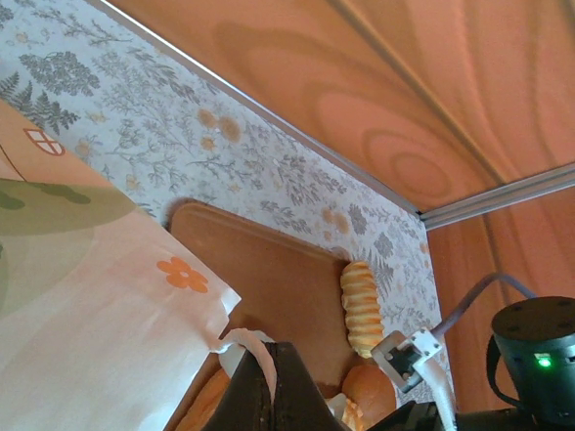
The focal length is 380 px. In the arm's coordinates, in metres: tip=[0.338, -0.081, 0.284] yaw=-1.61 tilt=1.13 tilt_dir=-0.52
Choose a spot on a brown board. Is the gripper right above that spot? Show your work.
Brown board: pixel (285, 278)
Going straight down, the gripper lands at: (3, 398)
Offset right in the image ≈ 0.292 m
Offset up in the image ≈ 0.162 m
Image right, in the arm's axes = (cos(yaw), sin(yaw)) = (cos(-1.61), sin(-1.61)) = (-0.039, -0.999)
Image up, in the arm's axes = (-sin(yaw), cos(yaw)) = (0.999, -0.039)
Move = offset right × image right + offset up × image up = 0.292 × (-0.039, -0.999) + 0.162 × (0.999, -0.039) = (0.150, -0.298) m
Target = tip + move = (0.338, -0.081) + (0.150, -0.298) = (0.488, -0.379) m
Distance to move = √(0.150² + (-0.298)²) = 0.334 m
Lined up (within 0.02 m)? 0.334 ≥ 0.02, so no
